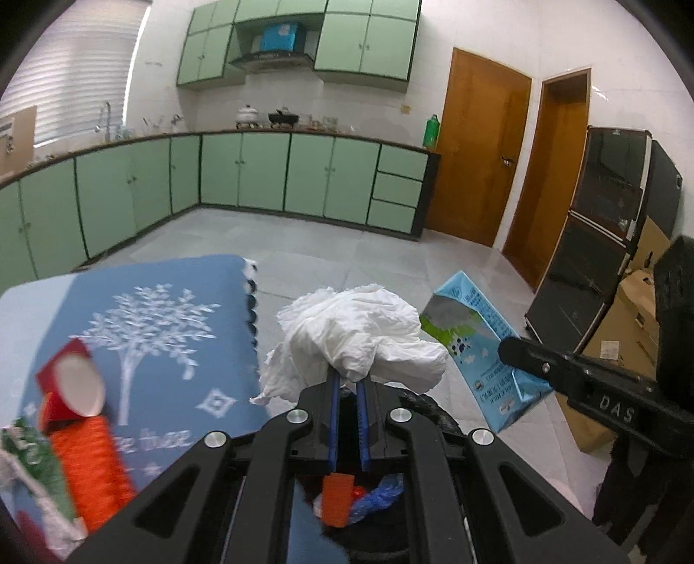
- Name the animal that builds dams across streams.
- The beaver.
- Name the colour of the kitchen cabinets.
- The kitchen cabinets are light green.
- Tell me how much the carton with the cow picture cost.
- I can't tell what the carton cost from the photo.
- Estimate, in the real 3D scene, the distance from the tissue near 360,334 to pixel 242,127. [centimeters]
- Just about 266 cm.
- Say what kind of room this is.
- A kitchen.
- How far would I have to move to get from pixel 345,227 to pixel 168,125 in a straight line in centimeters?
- Approximately 214 cm.
